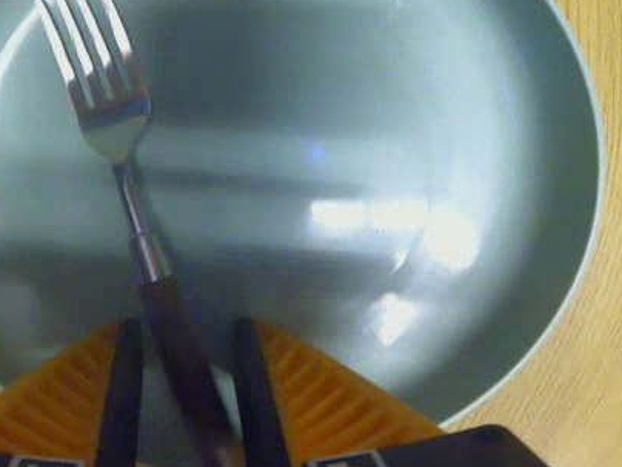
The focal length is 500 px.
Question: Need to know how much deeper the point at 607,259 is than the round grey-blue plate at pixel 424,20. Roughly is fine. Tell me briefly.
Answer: Just about 1 inch.

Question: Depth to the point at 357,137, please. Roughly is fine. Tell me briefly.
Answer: 6 inches.

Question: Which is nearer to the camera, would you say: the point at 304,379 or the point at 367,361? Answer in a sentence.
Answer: The point at 304,379 is nearer.

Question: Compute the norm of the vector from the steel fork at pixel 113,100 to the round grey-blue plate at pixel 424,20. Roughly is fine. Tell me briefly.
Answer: Best guess: 4 inches.

